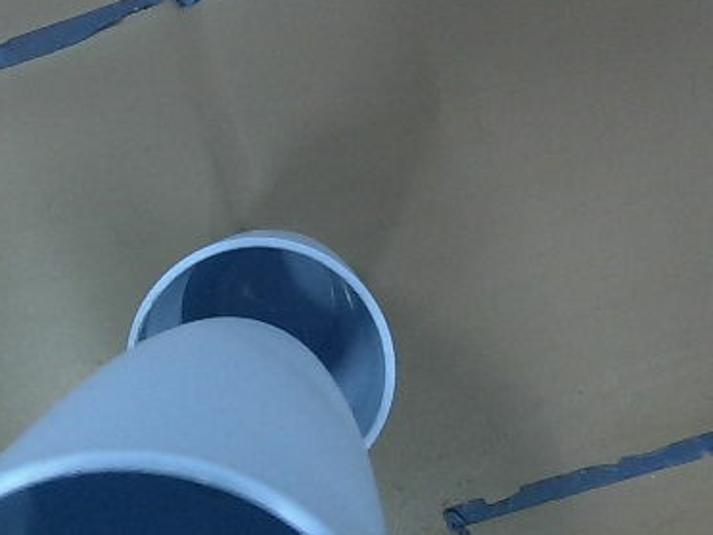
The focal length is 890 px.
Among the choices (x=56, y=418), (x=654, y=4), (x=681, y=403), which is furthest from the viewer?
(x=681, y=403)

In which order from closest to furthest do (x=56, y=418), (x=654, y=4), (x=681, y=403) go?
(x=56, y=418)
(x=654, y=4)
(x=681, y=403)

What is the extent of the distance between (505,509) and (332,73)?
0.194 metres

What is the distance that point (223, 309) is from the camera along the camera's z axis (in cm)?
35.5

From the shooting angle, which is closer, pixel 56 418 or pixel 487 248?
pixel 56 418

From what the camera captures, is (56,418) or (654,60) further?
(654,60)

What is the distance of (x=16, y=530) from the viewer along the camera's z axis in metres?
0.165

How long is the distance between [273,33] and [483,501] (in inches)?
8.29

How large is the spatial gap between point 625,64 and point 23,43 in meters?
0.233

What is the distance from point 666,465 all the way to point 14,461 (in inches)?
12.10

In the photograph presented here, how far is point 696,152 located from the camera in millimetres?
352

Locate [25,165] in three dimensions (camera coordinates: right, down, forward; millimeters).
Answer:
(-132, -40, 349)

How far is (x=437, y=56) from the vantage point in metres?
0.345

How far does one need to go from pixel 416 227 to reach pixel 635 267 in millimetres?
89

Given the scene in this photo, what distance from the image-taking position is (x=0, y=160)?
0.348 meters

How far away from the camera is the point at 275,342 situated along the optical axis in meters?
0.222

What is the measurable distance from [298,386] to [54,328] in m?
0.216

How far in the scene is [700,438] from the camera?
372 millimetres

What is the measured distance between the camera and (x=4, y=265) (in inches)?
13.99

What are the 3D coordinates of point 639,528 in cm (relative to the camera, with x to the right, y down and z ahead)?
(12.0, 11.0, 37.8)

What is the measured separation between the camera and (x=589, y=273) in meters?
0.360

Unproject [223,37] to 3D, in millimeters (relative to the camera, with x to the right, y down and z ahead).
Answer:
(-52, -89, 342)
